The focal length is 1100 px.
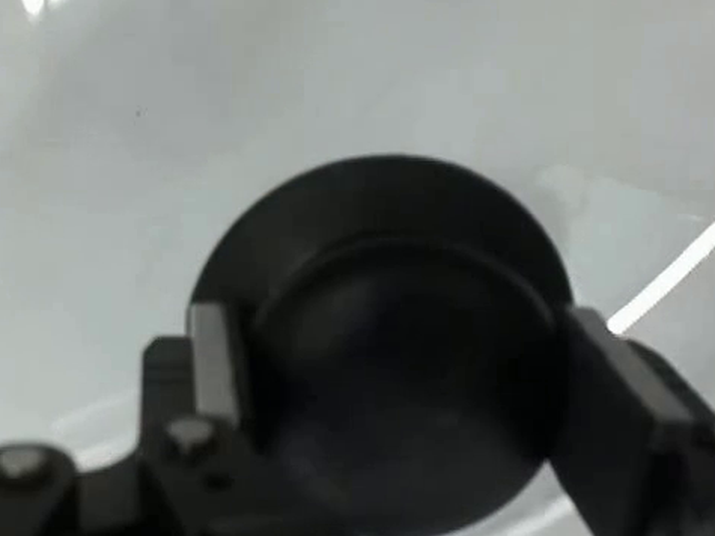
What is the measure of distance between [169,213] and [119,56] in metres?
0.037

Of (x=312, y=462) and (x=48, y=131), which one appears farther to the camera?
(x=48, y=131)

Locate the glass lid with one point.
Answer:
[411, 39]

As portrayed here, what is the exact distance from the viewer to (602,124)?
246mm

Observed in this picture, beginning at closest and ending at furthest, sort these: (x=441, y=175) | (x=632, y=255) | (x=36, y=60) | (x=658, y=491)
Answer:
(x=658, y=491) → (x=441, y=175) → (x=36, y=60) → (x=632, y=255)

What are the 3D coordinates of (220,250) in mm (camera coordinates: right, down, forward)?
(-21, -3, 165)

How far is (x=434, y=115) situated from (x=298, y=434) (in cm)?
10.9

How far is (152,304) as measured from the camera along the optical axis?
0.835ft

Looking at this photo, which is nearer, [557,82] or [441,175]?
[441,175]

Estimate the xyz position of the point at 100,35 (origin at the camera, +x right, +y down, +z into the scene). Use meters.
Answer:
(-0.056, -0.051, 0.234)

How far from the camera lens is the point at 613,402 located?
14.9cm

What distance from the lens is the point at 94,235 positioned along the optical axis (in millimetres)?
248

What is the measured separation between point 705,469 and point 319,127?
0.134 m

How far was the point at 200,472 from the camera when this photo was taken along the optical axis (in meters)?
0.118

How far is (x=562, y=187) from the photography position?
0.250 meters

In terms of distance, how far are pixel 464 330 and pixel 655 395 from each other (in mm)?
25

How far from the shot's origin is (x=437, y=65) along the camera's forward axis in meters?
0.240

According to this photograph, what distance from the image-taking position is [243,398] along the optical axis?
137 millimetres
